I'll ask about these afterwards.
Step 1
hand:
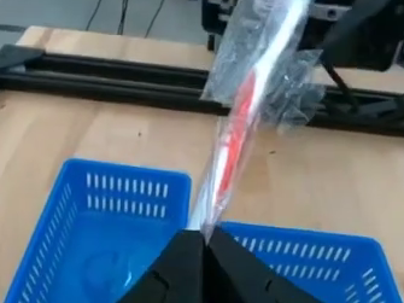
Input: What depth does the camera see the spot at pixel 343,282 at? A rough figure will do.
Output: 334 millimeters
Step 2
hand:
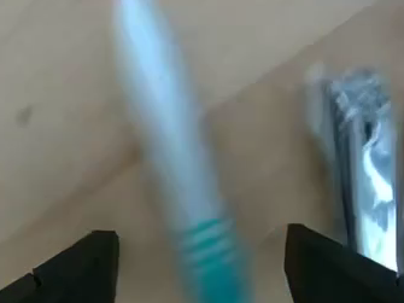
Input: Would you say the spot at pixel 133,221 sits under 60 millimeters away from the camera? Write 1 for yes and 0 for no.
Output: 0
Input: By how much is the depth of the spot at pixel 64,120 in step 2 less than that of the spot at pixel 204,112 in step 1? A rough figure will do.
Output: 402 millimeters
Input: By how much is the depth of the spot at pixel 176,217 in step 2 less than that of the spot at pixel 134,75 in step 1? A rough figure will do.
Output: 422 millimeters
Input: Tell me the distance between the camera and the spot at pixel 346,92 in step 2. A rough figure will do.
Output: 104 millimeters
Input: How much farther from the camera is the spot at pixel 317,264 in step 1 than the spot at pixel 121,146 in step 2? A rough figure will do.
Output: 229 millimeters
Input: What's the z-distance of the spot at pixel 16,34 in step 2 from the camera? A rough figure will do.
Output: 94 millimeters
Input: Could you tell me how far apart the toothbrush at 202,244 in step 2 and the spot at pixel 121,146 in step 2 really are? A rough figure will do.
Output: 33 millimeters
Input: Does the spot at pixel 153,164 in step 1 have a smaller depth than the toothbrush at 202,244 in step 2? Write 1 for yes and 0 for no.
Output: 0
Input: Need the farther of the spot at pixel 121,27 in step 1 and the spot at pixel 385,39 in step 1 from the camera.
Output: the spot at pixel 121,27 in step 1
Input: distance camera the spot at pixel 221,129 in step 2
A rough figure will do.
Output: 106 millimeters
